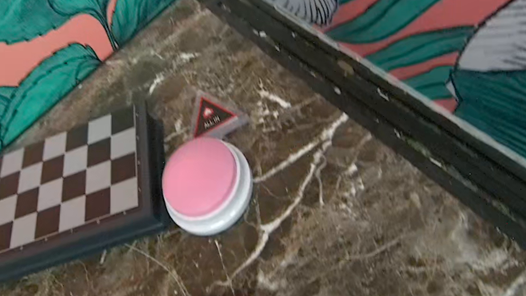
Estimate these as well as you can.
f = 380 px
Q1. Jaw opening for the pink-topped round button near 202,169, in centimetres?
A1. 6.9

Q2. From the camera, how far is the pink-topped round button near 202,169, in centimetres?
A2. 34.6

